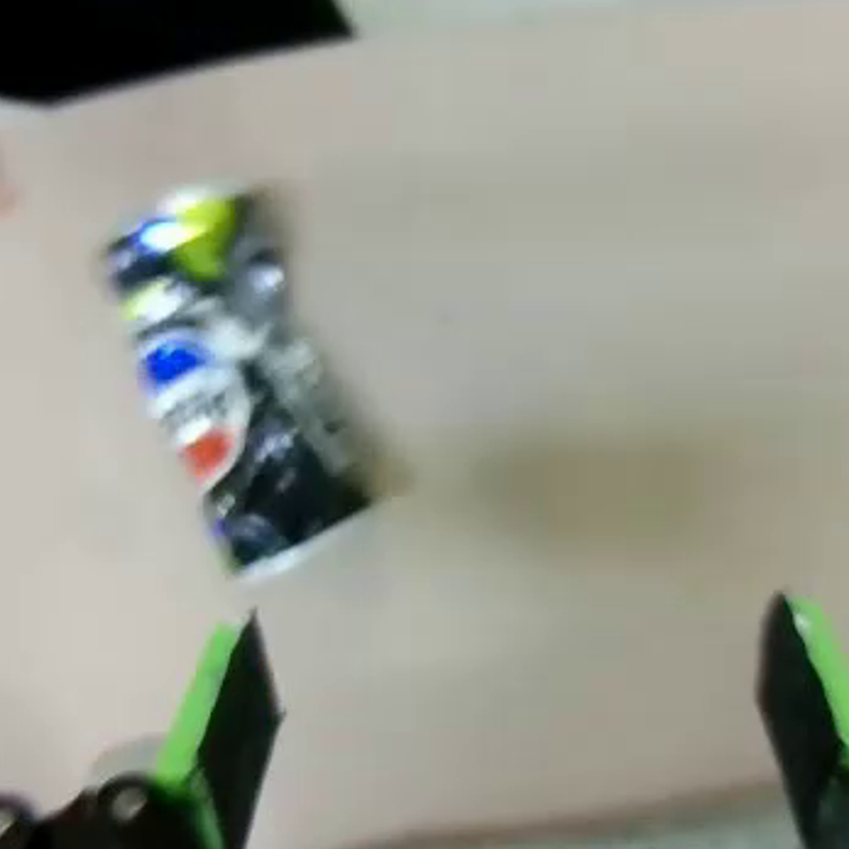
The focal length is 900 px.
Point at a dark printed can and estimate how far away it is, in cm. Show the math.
Position in the image: (238, 390)
Edges: (164, 202), (301, 550)
Span in the image = √((301 - 164)² + (550 - 202)²) = 374 px
Real span ≈ 10.6 cm
Depth = focal length · real span / span in the image = 900 · 10.6 / 374 = 25.5 cm
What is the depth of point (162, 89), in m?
0.29
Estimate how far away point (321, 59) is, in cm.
28.0
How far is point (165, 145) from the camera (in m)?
0.29
